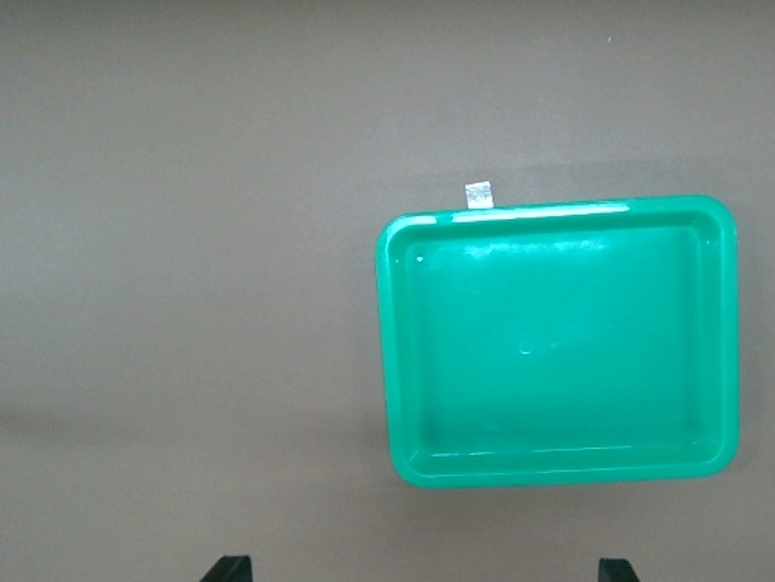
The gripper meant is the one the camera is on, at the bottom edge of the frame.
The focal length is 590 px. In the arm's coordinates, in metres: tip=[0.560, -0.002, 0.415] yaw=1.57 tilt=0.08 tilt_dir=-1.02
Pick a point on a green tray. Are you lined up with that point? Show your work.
Green tray: at (561, 336)
Where the gripper would land: (481, 358)
Offset right in the image ≈ 0.079 m
Offset up in the image ≈ 0.021 m
Image right, in the arm's axes = (cos(yaw), sin(yaw)) = (cos(1.57), sin(1.57)) = (0.001, 1.000)
Image up, in the arm's axes = (-sin(yaw), cos(yaw)) = (-1.000, 0.001)
Move = offset right * image right + offset up * image up = 0.079 * (0.001, 1.000) + 0.021 * (-1.000, 0.001) = (-0.021, 0.079) m
Goal = tip + move = (0.560, -0.002) + (-0.021, 0.079) = (0.539, 0.077) m
Length of the move = sqrt((-0.021)^2 + 0.079^2) = 0.082 m
Lined up (within 0.02 m)? 0.082 >= 0.02, so no
